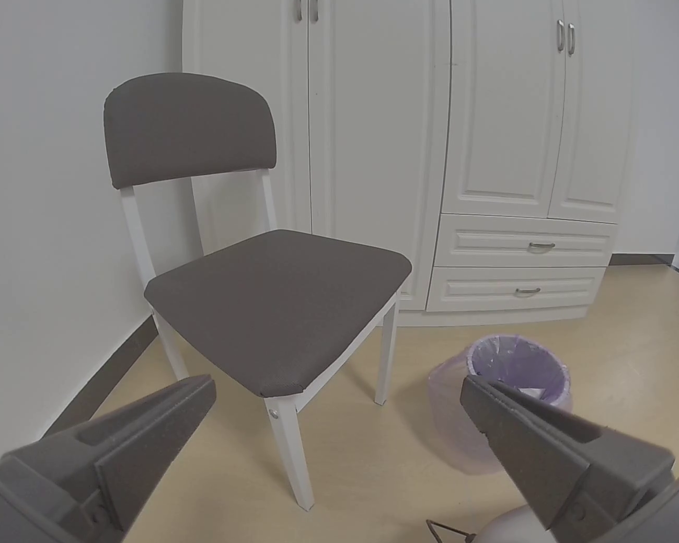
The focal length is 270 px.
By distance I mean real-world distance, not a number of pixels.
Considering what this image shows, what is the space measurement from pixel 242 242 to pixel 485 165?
0.72 metres

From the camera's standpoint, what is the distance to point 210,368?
0.80 metres

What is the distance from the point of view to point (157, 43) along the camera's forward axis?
0.66 m

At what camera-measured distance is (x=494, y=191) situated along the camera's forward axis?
0.75 metres

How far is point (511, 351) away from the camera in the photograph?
22.94 inches

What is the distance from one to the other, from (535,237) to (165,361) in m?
1.33

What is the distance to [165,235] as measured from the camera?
93.6 cm

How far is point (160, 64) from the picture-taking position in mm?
715

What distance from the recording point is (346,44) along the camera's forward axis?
1.909 ft

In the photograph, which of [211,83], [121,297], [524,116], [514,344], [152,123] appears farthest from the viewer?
[121,297]

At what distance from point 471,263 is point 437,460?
0.61 metres

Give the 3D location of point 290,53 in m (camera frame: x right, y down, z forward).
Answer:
(-0.134, -0.596, 0.597)

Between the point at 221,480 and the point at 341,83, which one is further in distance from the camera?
the point at 341,83

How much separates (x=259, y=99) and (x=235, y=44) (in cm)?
26.5

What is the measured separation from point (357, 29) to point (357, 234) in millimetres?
602

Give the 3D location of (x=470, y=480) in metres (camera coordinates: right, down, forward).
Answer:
(0.293, 0.479, 0.494)

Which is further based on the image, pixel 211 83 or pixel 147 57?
pixel 147 57

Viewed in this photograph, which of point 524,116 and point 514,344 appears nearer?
point 514,344

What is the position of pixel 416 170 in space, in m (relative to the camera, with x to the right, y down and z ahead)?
(0.227, -0.291, 0.738)

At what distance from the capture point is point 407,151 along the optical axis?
2.344ft

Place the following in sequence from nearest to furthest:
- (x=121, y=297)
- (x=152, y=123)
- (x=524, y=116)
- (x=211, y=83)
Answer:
(x=152, y=123) < (x=211, y=83) < (x=524, y=116) < (x=121, y=297)

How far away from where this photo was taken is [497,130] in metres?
0.66

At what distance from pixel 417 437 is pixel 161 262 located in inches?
40.49
